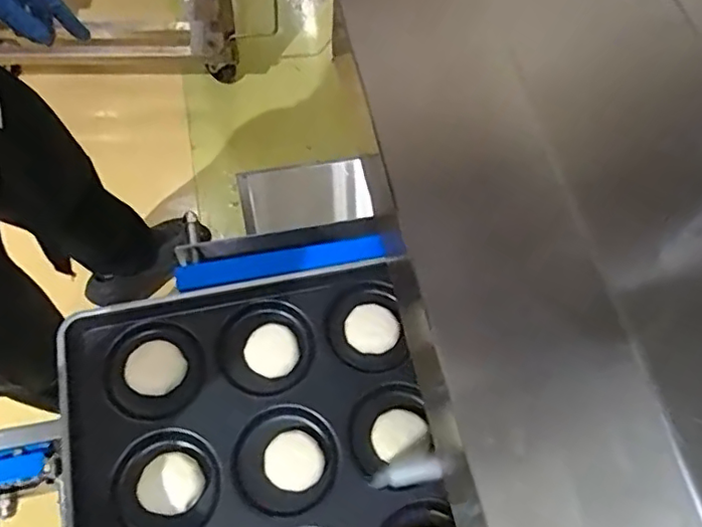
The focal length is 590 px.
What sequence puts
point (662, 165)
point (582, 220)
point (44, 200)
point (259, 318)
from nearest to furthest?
1. point (259, 318)
2. point (662, 165)
3. point (582, 220)
4. point (44, 200)

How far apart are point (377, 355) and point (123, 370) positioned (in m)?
0.265

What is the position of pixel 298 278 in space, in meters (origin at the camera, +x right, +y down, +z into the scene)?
(-0.058, 0.016, 0.649)

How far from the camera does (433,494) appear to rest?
0.569 meters

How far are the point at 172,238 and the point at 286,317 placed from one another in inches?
29.35

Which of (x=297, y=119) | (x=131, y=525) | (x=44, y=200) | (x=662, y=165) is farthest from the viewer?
(x=297, y=119)

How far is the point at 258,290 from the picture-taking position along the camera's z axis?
0.648 meters

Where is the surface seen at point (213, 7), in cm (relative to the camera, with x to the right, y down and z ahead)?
(-34.3, -64.0, 148.1)

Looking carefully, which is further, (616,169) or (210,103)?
(210,103)

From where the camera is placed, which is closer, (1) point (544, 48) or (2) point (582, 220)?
(1) point (544, 48)

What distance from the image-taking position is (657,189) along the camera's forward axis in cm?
75.5

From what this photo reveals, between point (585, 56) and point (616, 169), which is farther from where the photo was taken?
point (616, 169)

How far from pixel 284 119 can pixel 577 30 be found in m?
1.238

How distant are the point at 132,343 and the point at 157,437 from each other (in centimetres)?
10.3

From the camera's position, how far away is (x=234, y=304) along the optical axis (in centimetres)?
64.2

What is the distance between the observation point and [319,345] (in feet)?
2.100

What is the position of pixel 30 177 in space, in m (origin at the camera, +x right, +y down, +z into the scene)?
(-0.674, -0.181, 1.247)

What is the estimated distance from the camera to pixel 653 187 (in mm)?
757

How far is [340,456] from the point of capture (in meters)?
0.588

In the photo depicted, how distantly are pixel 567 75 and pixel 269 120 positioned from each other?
48.06 inches

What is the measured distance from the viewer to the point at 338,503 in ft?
1.867

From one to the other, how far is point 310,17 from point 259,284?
154.9cm

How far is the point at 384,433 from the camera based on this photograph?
0.593m
